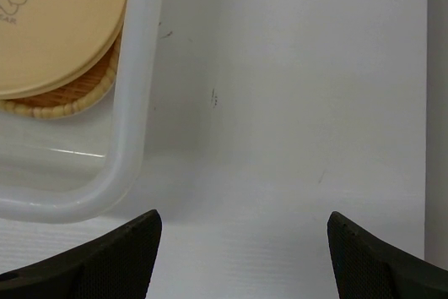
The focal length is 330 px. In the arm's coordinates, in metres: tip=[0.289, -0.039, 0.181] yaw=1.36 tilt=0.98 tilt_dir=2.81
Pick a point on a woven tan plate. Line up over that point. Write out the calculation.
Woven tan plate: pixel (76, 94)
Where the gripper would land: (221, 213)
Offset right in the picture ≈ -0.125 m
Offset up in the picture ≈ 0.100 m
Picture right, in the arm's axes = (cos(yaw), sin(yaw)) = (cos(1.36), sin(1.36)) = (0.209, 0.978)
Picture up, in the arm's axes = (-sin(yaw), cos(yaw)) = (-0.978, 0.209)
Move = offset right × picture right + offset up × picture up = -0.125 × (0.209, 0.978) + 0.100 × (-0.978, 0.209) = (-0.124, -0.101) m
Target = tip + move = (0.289, -0.039) + (-0.124, -0.101) = (0.165, -0.140) m
Distance to move = √((-0.124)² + (-0.101)²) = 0.160 m
Already lined up (within 0.02 m)? 0.160 ≥ 0.02, so no
